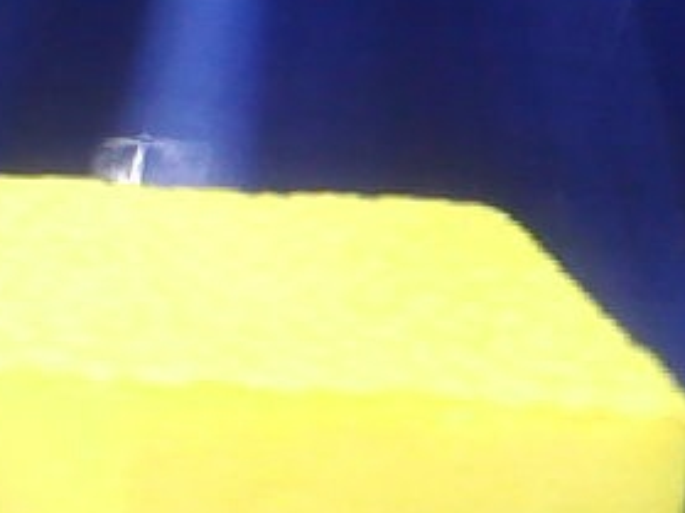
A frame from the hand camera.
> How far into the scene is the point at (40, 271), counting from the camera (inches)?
Roughly 3.5 in.
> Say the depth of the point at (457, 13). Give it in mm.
I'd say 641 mm.
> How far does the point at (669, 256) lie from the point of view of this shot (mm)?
About 542 mm.
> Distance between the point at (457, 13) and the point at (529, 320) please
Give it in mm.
Just about 567 mm.
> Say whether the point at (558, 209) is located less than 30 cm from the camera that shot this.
no
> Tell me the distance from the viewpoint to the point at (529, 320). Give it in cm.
It's about 9.2 cm away.
